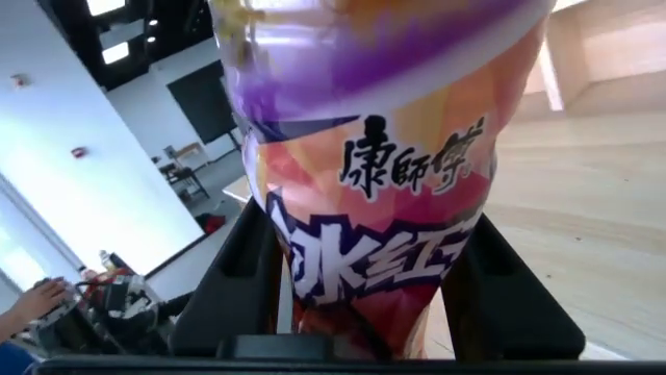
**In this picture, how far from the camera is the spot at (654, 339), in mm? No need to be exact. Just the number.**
227

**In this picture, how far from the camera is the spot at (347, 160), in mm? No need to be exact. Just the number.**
60

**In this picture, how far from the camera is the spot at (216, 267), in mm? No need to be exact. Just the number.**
82

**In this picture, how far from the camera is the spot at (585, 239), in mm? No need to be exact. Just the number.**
318

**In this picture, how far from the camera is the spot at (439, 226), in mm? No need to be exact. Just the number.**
70

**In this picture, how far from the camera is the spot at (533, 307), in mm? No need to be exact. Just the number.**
72

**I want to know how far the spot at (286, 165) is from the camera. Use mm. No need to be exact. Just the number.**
64

